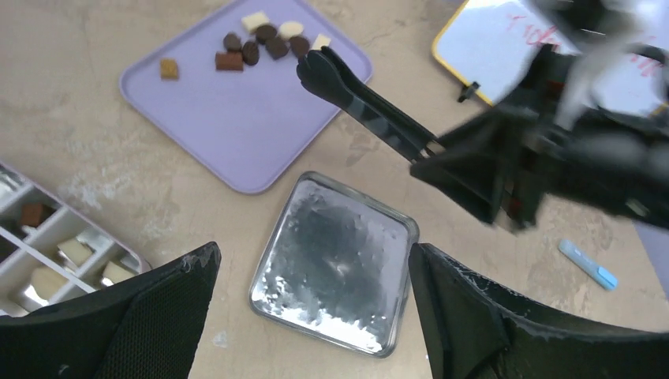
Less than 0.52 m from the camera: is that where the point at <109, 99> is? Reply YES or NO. YES
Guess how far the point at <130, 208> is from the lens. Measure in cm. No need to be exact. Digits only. 37
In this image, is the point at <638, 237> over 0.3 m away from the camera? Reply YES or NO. YES
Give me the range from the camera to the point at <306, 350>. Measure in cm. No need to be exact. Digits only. 38
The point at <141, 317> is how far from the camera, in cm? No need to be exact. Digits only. 9
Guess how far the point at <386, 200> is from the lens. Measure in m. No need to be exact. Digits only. 0.48
